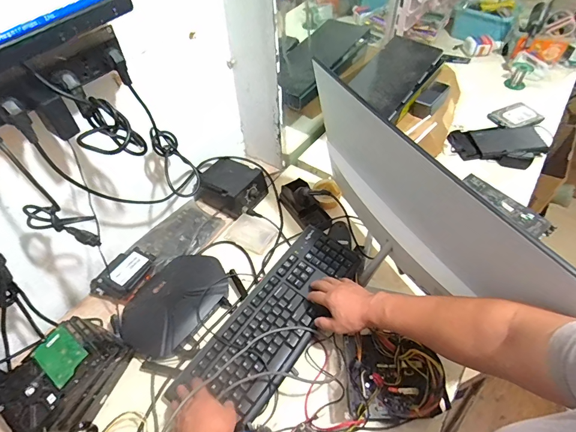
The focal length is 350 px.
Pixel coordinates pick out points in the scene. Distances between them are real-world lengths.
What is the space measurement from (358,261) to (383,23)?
0.890m

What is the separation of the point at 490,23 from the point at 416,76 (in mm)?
518

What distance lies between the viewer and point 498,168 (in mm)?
969

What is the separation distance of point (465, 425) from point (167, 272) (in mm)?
859

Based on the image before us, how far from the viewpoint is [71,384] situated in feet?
1.738

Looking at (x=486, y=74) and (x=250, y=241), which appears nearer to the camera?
(x=250, y=241)

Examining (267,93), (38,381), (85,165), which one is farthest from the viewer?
(267,93)

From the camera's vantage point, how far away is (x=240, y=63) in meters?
0.803

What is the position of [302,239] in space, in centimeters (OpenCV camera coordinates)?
(3.2, 5.2, 79.1)

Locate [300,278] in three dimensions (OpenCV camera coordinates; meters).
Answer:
(0.027, 0.131, 0.730)

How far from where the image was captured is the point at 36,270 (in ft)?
2.186

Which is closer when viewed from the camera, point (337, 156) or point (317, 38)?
point (337, 156)

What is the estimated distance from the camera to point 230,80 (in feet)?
2.800

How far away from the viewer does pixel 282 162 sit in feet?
3.248

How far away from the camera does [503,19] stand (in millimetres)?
1209

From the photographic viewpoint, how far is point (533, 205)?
119.6 centimetres

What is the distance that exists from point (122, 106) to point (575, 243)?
205.4 cm

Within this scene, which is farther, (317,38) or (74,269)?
(317,38)

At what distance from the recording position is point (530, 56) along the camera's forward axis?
1150 millimetres

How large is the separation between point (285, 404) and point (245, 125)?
2.218 feet

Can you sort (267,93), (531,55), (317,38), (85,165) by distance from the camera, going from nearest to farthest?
(85,165), (267,93), (317,38), (531,55)

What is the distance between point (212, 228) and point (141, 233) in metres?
0.165

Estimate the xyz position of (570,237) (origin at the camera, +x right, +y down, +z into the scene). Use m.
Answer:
(1.402, 0.109, 1.716)
